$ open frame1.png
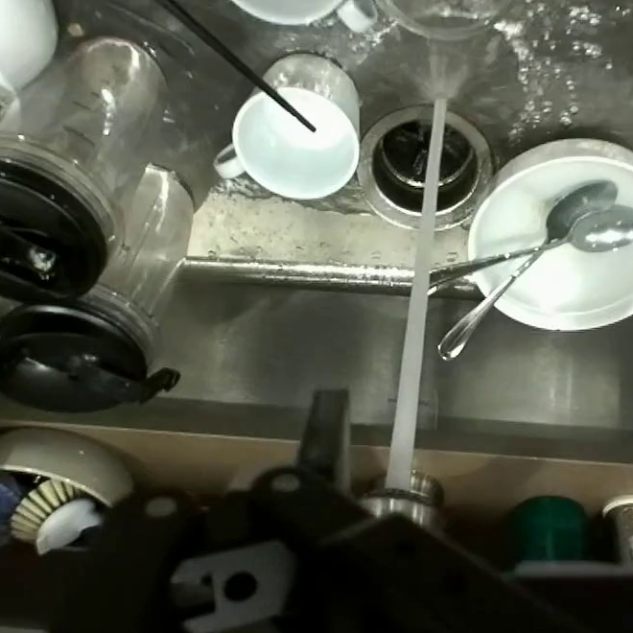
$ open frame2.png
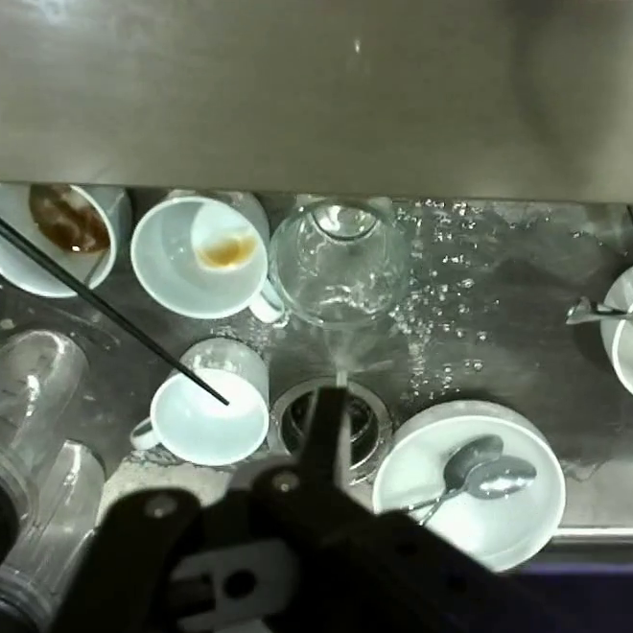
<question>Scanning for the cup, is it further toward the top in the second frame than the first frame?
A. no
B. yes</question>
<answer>A</answer>
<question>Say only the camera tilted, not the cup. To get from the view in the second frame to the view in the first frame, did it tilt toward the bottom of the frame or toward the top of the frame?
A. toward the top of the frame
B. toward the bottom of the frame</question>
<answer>B</answer>
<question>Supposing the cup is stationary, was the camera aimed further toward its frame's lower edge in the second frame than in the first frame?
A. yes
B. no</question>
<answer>B</answer>
